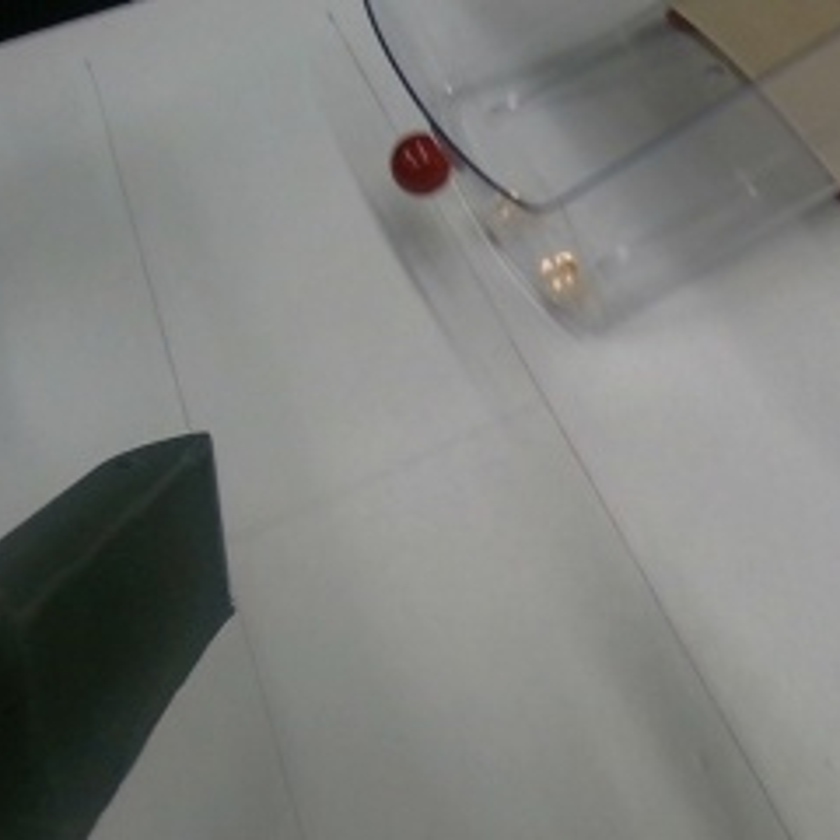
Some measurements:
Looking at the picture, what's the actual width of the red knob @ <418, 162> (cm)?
1.7 cm

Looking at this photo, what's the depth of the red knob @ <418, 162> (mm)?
208 mm

